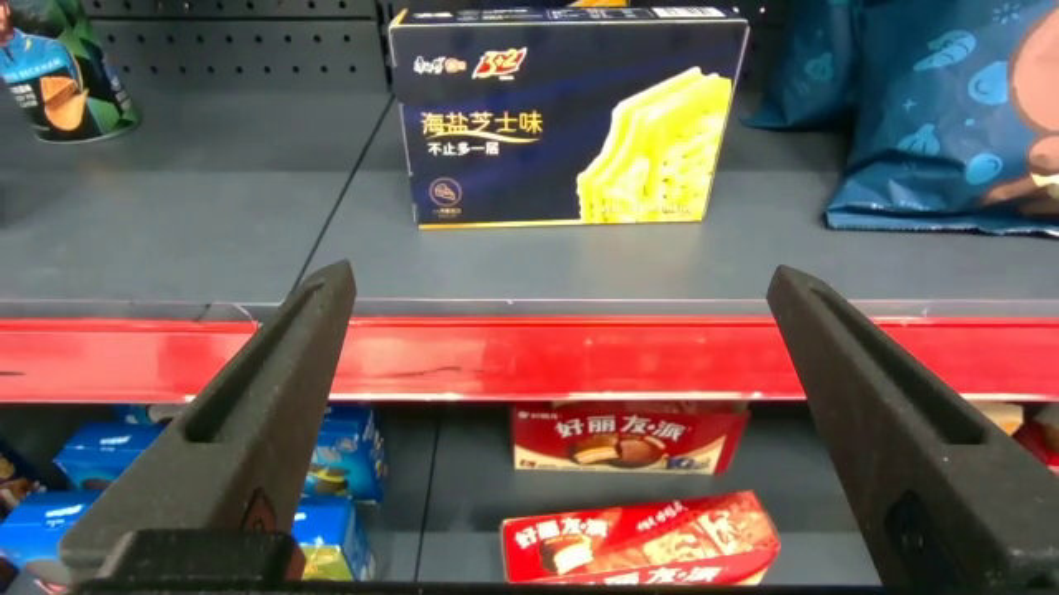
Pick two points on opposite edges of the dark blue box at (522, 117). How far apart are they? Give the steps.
Physical size ≈ 17.5 cm
Edges: (403, 120), (729, 112)
Apparent size = √((729 - 403)² + (120 - 112)²) = 326 px
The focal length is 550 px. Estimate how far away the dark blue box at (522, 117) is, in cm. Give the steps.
Depth = focal length × physical size / apparent size = 550 × 17.5 / 326 = 29.5 cm
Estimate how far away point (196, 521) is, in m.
0.064
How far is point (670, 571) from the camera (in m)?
0.475
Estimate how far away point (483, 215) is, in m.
0.306
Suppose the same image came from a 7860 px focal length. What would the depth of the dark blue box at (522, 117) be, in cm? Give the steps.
Depth = focal length × physical size / apparent size = 7860 × 17.5 / 326 = 421.9 cm
